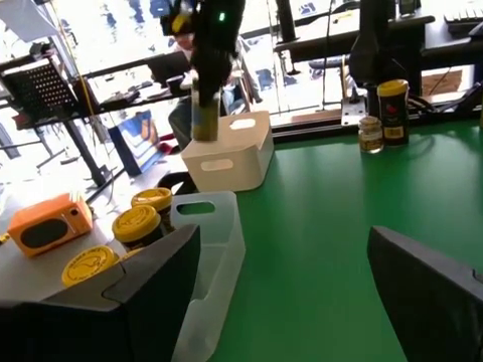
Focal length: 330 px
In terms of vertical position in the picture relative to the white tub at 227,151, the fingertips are further down.
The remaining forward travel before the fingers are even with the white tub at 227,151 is 43 cm.
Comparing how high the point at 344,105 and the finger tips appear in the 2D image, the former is higher.
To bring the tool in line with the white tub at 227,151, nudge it left.
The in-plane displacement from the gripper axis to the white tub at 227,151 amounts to 6 cm left and 8 cm down.
